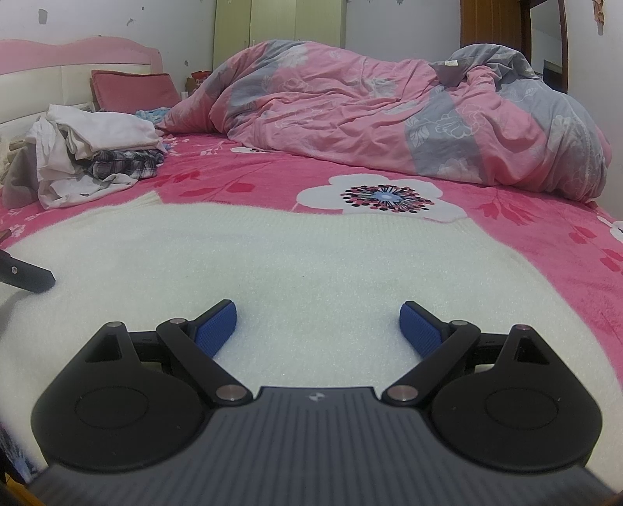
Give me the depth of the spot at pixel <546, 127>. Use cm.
~44.8 centimetres.
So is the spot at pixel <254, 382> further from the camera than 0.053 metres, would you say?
Yes.
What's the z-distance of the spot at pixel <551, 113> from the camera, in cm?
~45.2 centimetres.
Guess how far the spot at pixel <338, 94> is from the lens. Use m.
~0.782 metres.
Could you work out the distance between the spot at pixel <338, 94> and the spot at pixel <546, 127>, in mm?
~576 millimetres.
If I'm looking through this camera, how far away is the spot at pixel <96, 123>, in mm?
~463 millimetres.
